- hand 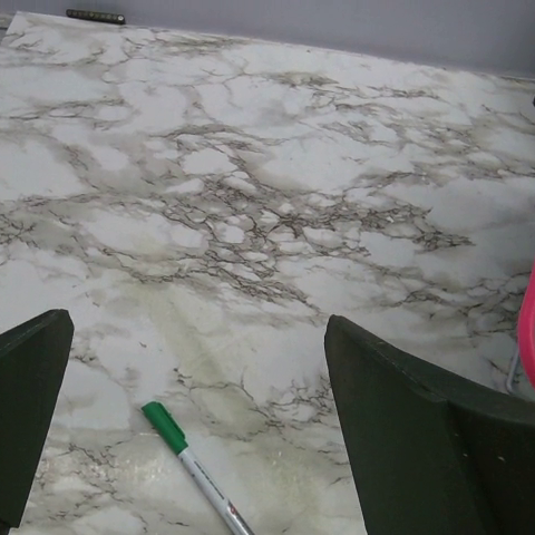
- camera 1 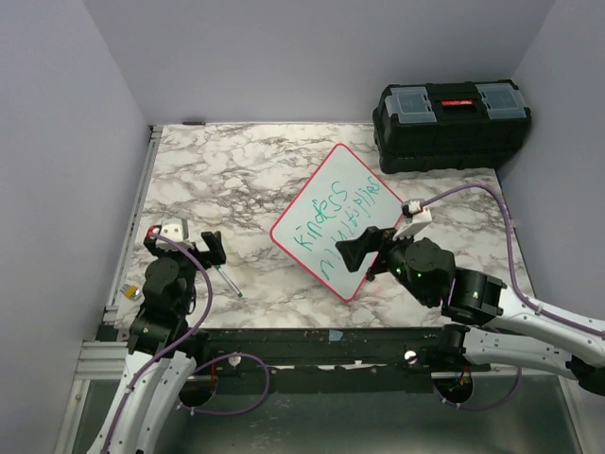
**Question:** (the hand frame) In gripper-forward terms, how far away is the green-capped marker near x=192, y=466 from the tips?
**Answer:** Roughly 1.0 cm

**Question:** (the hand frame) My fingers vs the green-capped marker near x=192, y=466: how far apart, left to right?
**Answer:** 0.7 cm to the left

